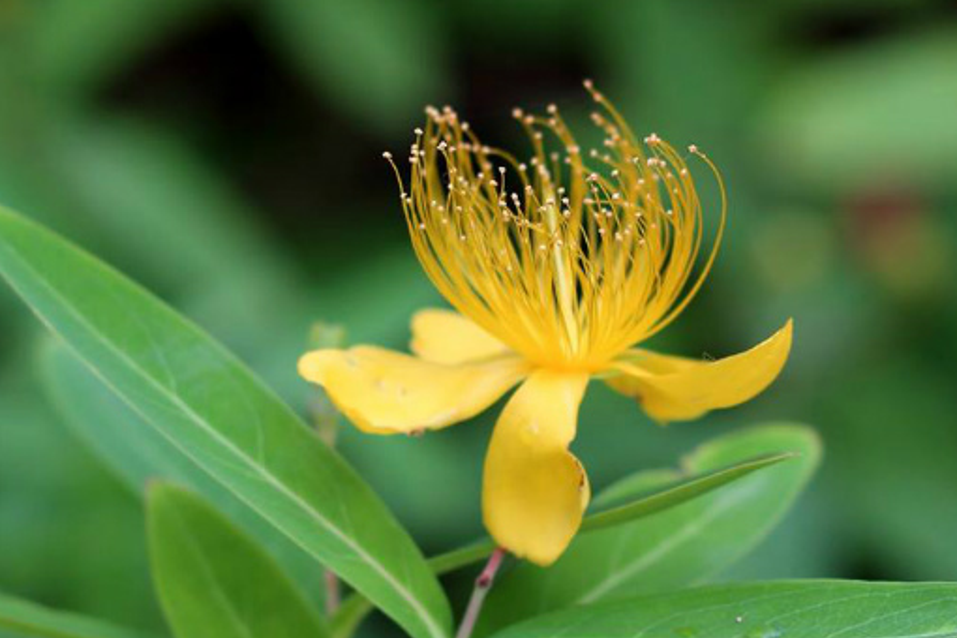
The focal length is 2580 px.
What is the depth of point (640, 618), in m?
0.240
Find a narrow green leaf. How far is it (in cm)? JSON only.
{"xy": [770, 620], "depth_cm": 23.6}
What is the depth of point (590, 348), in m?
0.265
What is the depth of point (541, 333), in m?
0.267
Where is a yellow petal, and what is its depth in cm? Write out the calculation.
Position in the image: (406, 387)
Endpoints: (303, 378), (516, 381)
Size in pixels = sqrt((516 - 303)^2 + (381 - 378)^2) = 213 px
True size ≈ 2.1 cm
Distance from the camera = focal length * true size / size in pixels = 2580 * 2.1 / 213 = 25.4 cm
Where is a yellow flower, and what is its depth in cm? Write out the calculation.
Position in the image: (543, 306)
Endpoints: (486, 524), (622, 119)
Size in pixels = sqrt((622 - 486)^2 + (524 - 119)^2) = 427 px
True size ≈ 4.4 cm
Distance from the camera = focal length * true size / size in pixels = 2580 * 4.4 / 427 = 26.6 cm
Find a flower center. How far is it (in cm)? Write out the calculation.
Position in the image: (558, 235)
Endpoints: (404, 194), (708, 269)
Size in pixels = sqrt((708 - 404)^2 + (269 - 194)^2) = 313 px
True size ≈ 3.3 cm
Distance from the camera = focal length * true size / size in pixels = 2580 * 3.3 / 313 = 27.2 cm
